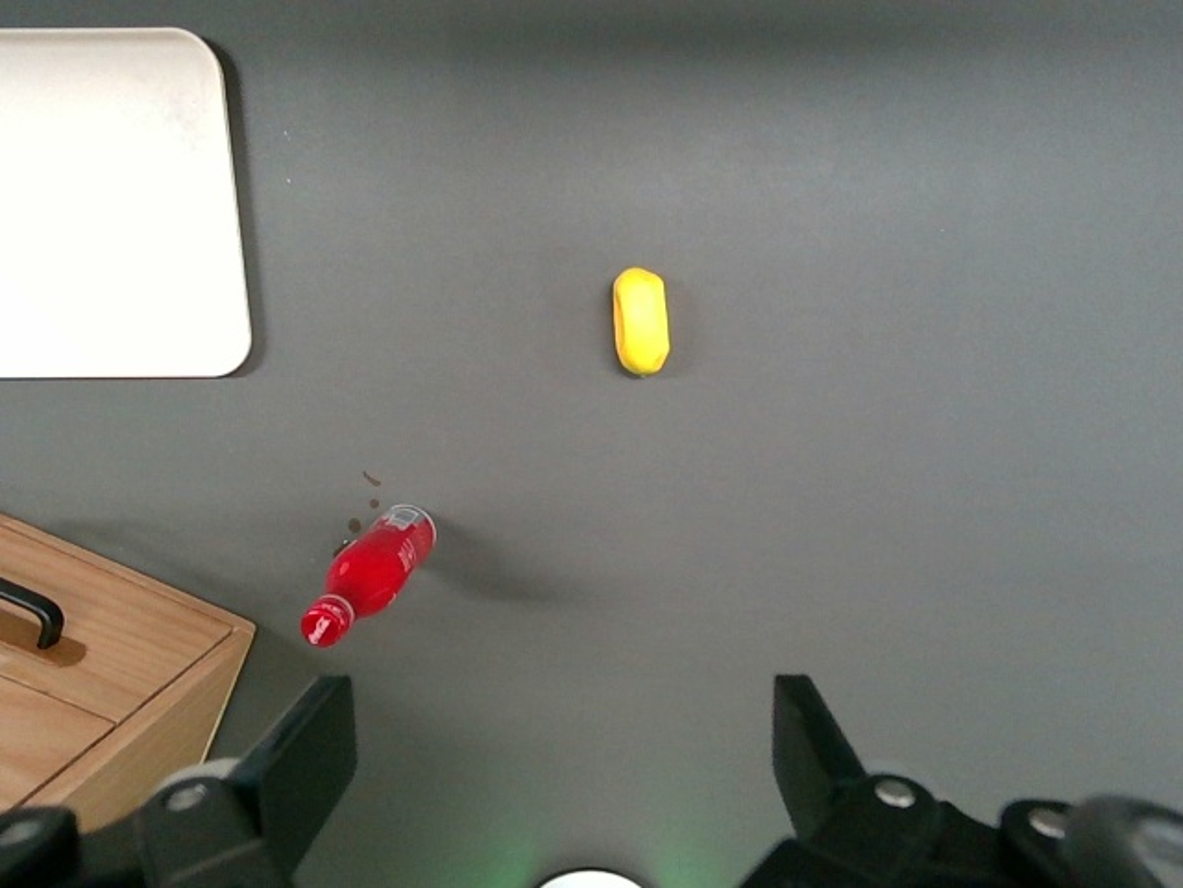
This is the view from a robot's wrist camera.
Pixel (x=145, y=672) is 11.6 cm above the table.
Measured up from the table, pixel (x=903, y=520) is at 0.0 cm.
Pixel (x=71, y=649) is 12.5 cm above the table.
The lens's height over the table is 59.9 cm.
